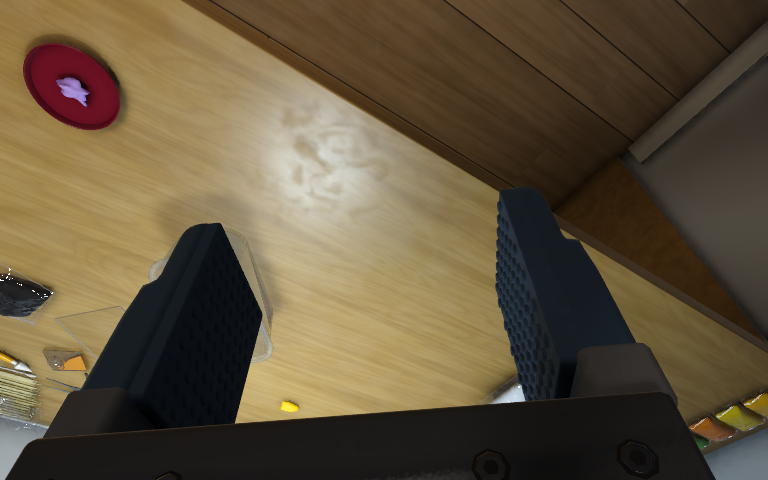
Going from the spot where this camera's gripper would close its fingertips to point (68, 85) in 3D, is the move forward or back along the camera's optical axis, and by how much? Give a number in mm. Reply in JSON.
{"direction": "forward", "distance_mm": 235}

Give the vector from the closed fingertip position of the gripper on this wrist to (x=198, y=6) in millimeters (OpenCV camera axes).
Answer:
(-135, -182, 215)

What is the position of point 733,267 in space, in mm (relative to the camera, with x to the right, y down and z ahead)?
(681, 54, 894)

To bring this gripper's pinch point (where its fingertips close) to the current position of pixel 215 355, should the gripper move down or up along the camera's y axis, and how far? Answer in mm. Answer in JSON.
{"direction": "down", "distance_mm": 23}

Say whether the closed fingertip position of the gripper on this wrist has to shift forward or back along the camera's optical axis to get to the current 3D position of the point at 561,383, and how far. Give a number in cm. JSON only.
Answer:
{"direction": "back", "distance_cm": 5.1}

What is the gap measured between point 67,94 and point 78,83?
0.01 metres

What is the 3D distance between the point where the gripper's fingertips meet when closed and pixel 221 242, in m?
0.04

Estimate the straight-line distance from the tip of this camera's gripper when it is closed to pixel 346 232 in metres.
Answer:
0.35

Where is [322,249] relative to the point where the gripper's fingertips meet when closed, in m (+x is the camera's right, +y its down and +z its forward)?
(-0.061, 0.005, 0.361)

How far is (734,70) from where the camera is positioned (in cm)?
106.7

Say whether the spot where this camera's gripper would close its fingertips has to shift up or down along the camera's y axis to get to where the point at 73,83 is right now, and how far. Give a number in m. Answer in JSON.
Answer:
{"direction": "up", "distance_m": 0.131}

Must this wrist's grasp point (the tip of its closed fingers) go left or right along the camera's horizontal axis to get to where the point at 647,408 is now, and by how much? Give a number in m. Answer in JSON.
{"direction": "right", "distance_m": 0.040}

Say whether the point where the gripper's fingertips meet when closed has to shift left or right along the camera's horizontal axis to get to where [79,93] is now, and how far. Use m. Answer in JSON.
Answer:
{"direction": "left", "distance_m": 0.242}

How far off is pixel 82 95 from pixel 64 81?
15 mm

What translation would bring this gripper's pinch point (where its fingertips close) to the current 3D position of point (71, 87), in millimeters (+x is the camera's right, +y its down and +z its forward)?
(-245, -127, 236)

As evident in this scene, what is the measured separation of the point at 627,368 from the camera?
0.234 ft

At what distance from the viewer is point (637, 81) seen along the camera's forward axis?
113.8 cm

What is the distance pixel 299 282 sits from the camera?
52.4 cm

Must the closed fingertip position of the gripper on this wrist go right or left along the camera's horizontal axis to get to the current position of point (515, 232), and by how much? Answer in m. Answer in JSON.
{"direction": "right", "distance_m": 0.034}
